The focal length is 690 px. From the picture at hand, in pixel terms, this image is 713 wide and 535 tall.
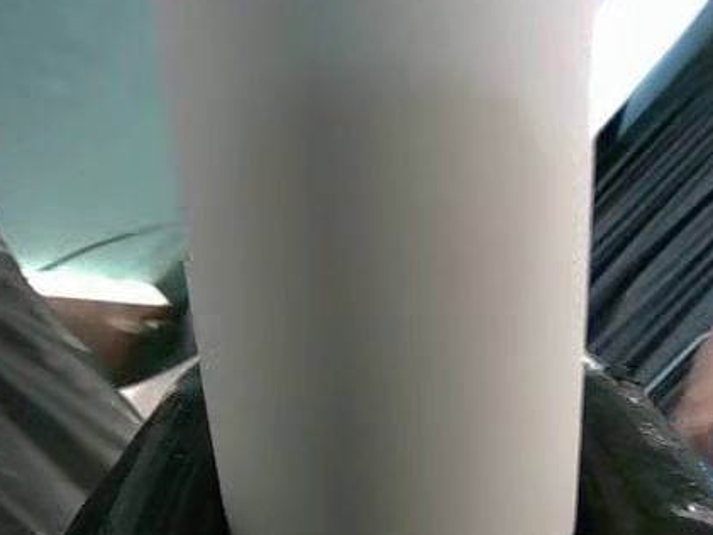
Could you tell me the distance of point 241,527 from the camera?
0.204 feet

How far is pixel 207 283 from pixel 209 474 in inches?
0.73

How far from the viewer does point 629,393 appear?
0.234 ft

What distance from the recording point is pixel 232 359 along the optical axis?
5.8 cm

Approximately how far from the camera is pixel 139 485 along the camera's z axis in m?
0.061

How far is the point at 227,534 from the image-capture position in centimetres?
6.3

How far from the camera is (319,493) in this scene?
5.7 cm

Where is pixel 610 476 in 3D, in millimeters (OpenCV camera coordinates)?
(23, 19, 63)

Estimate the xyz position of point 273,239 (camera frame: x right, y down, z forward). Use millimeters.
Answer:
(-7, -2, 55)

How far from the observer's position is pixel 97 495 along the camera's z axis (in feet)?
0.203

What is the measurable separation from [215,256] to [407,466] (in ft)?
0.077

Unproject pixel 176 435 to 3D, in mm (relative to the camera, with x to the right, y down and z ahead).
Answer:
(-17, 16, 65)

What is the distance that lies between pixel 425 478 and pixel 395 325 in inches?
0.51

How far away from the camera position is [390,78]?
5.5 cm

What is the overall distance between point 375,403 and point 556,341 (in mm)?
17

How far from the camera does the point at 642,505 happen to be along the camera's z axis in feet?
0.197

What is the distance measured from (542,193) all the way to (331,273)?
1.8cm

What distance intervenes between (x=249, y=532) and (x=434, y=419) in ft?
0.070
